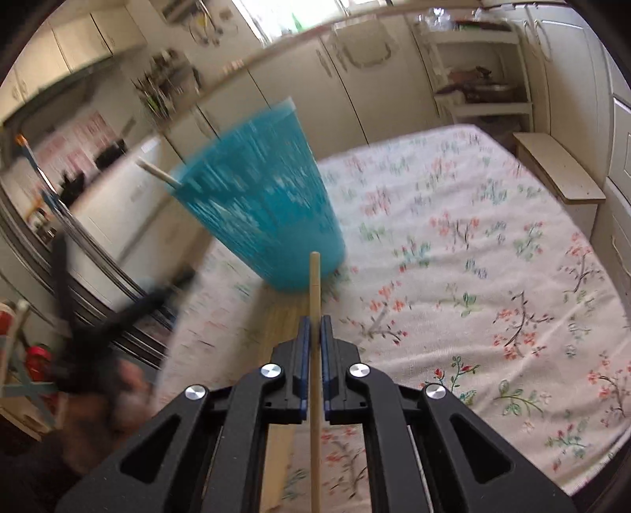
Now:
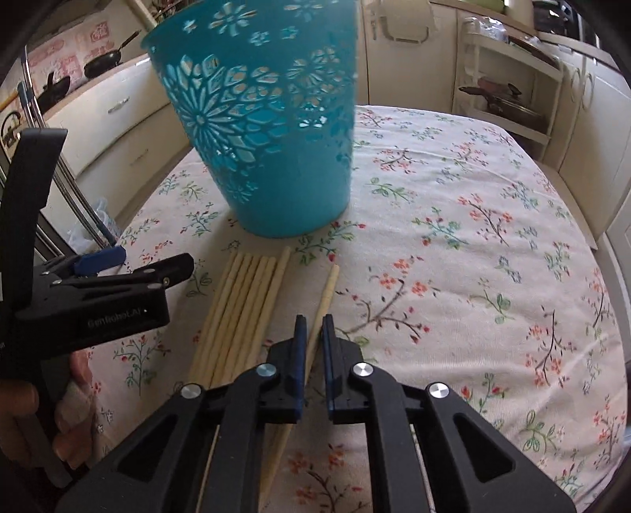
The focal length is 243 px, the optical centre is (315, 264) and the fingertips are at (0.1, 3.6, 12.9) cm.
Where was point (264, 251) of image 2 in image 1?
[289, 305]
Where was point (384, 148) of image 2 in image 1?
[368, 193]
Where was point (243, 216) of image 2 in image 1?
[272, 283]
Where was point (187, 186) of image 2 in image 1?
[225, 264]
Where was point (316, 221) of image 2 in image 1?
[320, 275]
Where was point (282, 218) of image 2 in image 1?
[296, 280]
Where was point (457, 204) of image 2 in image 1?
[428, 227]
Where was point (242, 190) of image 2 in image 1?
[265, 269]
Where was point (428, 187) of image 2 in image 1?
[403, 219]
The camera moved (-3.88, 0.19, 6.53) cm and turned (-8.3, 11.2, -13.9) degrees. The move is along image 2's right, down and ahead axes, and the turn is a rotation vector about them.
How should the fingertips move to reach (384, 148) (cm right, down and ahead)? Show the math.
In image 1: (368, 193)
Lens distortion: too large to triangulate
Depth ≈ 23.5 cm
Right of the camera ≈ 7.5 cm
Down from the camera ≈ -12.6 cm
From the fingertips = (right, down, depth) − fingertips = (7.5, -12.6, 23.5) − (0.1, 3.6, 12.9) = (7.4, -16.2, 10.6) cm
Is that point where the fingertips would close? no
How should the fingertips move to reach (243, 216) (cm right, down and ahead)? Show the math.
In image 1: (272, 283)
Lens distortion: too large to triangulate
Depth ≈ 16.4 cm
Right of the camera ≈ -5.0 cm
Down from the camera ≈ -3.4 cm
From the fingertips = (right, down, depth) − fingertips = (-5.0, -3.4, 16.4) − (0.1, 3.6, 12.9) = (-5.1, -7.0, 3.5) cm
Is that point where the fingertips would close? no
